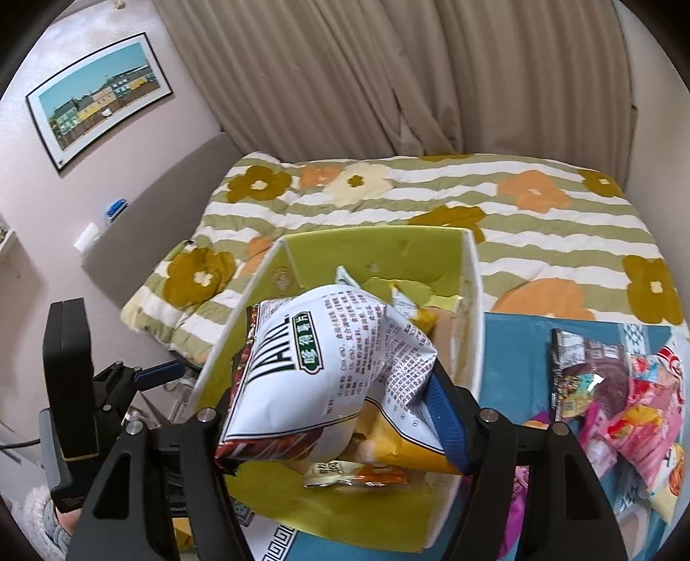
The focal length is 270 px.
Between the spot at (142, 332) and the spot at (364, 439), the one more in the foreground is the spot at (364, 439).
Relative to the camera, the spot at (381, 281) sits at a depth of 0.327m.
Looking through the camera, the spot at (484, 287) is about 0.532m away.
